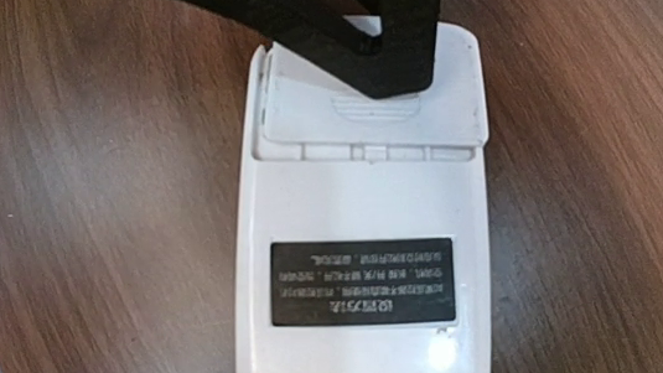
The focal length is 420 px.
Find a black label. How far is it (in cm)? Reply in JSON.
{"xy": [329, 284], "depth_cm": 8.2}
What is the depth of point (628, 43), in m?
0.113
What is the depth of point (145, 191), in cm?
10.3
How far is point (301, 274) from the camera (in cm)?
8.2
